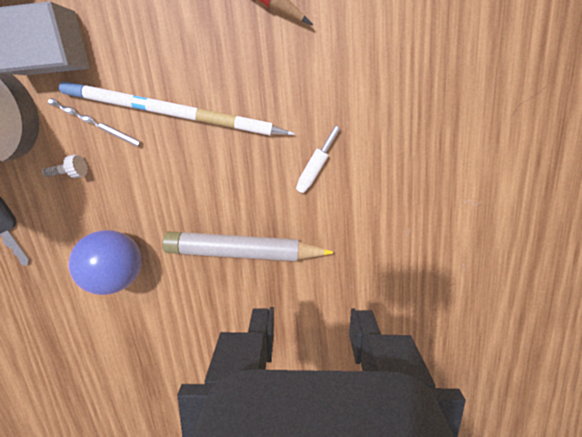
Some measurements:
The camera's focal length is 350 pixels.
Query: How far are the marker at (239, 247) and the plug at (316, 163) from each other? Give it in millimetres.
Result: 75 mm
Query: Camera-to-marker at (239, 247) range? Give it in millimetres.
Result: 232 mm
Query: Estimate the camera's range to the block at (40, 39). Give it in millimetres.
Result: 187 mm
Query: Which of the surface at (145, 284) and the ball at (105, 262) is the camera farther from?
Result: the surface at (145, 284)
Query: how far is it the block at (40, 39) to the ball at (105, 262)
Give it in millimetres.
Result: 128 mm
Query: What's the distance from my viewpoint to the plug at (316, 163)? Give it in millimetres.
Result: 218 mm
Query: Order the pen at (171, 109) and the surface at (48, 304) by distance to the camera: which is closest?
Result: the pen at (171, 109)
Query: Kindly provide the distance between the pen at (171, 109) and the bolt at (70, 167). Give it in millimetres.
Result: 74 mm
